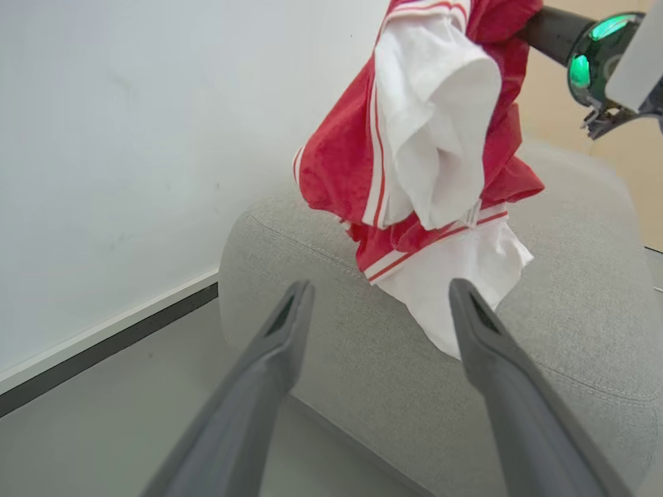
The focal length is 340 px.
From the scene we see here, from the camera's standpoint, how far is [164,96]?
54.7cm

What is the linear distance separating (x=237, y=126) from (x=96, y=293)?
1.228ft

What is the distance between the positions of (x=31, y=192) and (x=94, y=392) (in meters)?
0.323

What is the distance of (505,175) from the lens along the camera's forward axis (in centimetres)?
24.8

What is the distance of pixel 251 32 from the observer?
61.2cm

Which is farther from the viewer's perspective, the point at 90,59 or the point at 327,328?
the point at 90,59

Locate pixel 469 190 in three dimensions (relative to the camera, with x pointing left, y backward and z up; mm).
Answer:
(-74, -176, 32)

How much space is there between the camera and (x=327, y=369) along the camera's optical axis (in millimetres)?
397

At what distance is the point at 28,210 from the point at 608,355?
0.687 meters

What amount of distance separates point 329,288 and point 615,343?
0.291 meters

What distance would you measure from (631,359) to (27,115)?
27.84 inches

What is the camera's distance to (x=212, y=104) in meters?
0.611

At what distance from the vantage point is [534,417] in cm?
5.7

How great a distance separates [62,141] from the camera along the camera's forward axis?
0.468 m

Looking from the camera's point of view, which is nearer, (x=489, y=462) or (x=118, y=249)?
(x=489, y=462)

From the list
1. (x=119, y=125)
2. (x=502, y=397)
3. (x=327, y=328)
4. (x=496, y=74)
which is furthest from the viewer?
(x=119, y=125)

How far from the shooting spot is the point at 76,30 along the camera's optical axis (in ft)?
1.427

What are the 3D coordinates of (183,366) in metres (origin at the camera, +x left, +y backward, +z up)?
(0.266, -0.631, -0.214)

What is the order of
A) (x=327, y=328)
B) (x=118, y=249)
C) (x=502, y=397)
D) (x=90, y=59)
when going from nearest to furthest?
(x=502, y=397) < (x=327, y=328) < (x=90, y=59) < (x=118, y=249)

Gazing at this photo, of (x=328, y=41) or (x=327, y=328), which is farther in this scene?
(x=328, y=41)

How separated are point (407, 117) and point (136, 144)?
51.4 cm

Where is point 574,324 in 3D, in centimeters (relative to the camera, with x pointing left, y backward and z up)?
(-23.5, -29.5, -7.4)

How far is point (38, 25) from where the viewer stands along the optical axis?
15.98 inches
